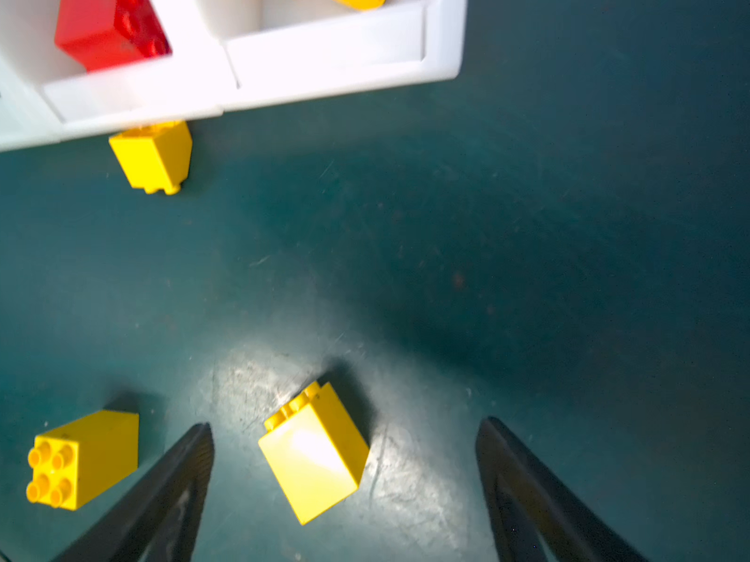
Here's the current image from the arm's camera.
Query: If a spotlight sweeping sideways lit the yellow lego located at (313, 446) first and then the red plastic brick located at (107, 32), which way was it moving, left or right?
Result: left
Query: When the yellow brick located at (151, 149) and the yellow lego located at (313, 446) are slid together sideways, which edge of the yellow lego located at (313, 446) makes contact, left or right?
Result: left
Query: Which side edge of the image, left or right, would the red plastic brick located at (107, 32) reach first if pushed sideways along the shortest route out?
Result: left
Query: If you covered the left half of this photo with your hand, would most of the yellow brick located at (151, 149) still be visible?
Result: no
